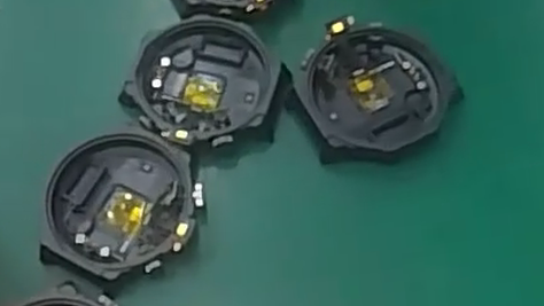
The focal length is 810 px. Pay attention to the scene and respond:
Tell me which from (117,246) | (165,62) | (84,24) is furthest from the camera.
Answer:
(84,24)

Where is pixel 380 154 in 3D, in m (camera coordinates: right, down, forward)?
(0.035, 0.000, 0.266)

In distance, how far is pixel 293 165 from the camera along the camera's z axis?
27.5 cm

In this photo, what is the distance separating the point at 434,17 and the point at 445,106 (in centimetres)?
5.0

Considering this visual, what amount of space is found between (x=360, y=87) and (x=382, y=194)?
0.038 metres

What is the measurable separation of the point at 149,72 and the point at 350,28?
7.2 centimetres

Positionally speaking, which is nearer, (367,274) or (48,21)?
(367,274)

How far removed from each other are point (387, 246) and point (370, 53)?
0.223 ft

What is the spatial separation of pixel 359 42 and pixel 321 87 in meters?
0.022

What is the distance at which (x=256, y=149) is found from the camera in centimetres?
27.6

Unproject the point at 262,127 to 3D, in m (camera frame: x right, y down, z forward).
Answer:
(-0.003, -0.008, 0.270)

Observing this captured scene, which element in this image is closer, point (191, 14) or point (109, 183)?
point (109, 183)

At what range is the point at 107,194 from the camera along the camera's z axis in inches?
10.37

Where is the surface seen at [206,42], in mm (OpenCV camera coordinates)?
(-24, -39, 288)

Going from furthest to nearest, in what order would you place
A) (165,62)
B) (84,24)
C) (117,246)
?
(84,24), (165,62), (117,246)

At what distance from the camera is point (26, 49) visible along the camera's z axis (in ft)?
2.273

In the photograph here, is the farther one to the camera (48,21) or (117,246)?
(48,21)

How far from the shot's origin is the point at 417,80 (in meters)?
0.282

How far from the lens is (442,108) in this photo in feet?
0.905

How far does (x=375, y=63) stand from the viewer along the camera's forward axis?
287mm

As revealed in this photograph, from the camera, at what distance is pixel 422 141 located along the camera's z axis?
0.265 metres

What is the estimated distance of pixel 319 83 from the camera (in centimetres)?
28.0

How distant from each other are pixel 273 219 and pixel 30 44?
481 millimetres
